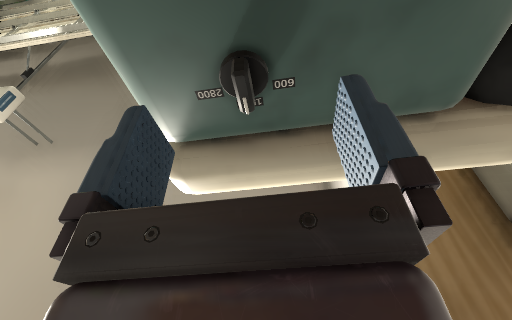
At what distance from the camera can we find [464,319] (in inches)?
13.13

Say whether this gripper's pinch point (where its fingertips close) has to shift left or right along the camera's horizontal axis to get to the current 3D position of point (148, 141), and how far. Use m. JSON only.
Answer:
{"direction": "left", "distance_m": 0.047}

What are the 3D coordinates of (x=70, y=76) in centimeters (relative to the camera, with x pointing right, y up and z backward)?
(-302.9, 136.3, -391.2)

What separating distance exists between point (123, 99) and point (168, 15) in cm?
366.1

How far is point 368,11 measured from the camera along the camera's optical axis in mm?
132

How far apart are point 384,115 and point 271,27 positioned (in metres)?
0.086

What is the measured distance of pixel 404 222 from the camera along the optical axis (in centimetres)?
5.9

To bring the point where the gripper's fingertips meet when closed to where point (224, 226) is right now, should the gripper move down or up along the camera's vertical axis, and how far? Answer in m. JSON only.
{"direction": "down", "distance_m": 0.040}

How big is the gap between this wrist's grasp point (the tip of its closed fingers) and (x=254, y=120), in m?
0.064

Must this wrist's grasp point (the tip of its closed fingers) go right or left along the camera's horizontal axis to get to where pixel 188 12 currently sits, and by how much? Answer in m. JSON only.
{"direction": "left", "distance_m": 0.031}

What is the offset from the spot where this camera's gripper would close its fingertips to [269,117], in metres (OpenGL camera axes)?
(0.016, 0.012, -0.061)

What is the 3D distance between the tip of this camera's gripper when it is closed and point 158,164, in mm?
52

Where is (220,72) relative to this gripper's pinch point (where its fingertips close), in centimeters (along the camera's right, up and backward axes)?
(-1.7, 3.3, -2.1)

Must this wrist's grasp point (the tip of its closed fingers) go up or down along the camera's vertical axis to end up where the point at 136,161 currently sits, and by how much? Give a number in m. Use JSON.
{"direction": "down", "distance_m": 0.022}

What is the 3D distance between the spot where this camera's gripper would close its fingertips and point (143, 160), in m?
0.055

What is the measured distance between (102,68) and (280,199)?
15.902 feet

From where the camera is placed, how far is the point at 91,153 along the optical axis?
267.2 centimetres

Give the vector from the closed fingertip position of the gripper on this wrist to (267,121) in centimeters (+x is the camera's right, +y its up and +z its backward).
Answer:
(1.5, 0.9, -6.5)

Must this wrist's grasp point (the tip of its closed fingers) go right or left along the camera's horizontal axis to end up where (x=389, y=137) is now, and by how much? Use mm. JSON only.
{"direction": "right", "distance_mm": 52}

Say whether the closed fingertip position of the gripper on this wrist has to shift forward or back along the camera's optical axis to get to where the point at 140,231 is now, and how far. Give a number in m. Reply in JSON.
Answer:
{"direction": "back", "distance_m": 0.062}
